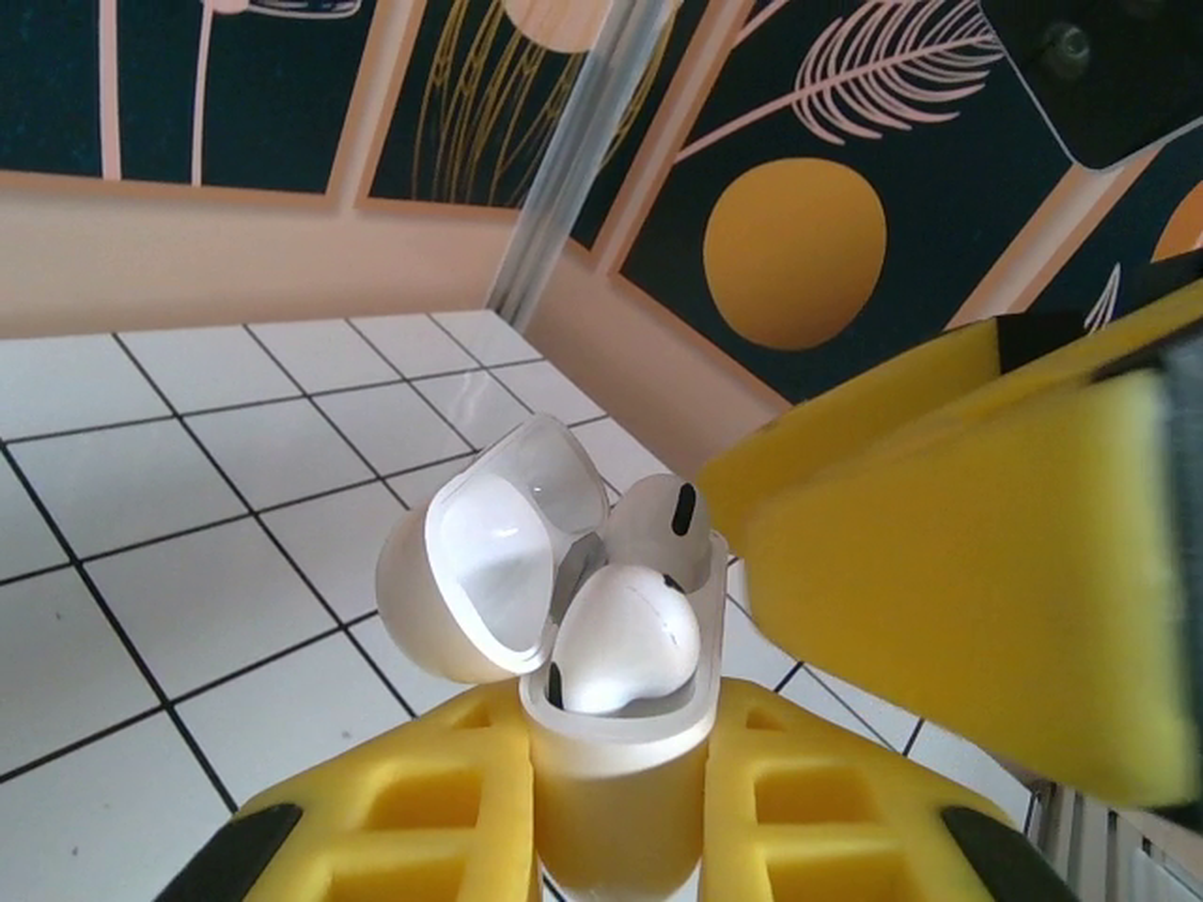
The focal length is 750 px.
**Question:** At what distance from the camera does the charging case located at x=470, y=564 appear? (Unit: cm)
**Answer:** 8.2 cm.

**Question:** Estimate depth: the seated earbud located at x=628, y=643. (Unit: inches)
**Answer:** 3.0 in.

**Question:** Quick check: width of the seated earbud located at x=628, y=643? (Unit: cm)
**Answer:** 1.5 cm.

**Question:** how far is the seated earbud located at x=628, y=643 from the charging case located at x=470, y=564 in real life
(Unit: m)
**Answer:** 0.019 m.

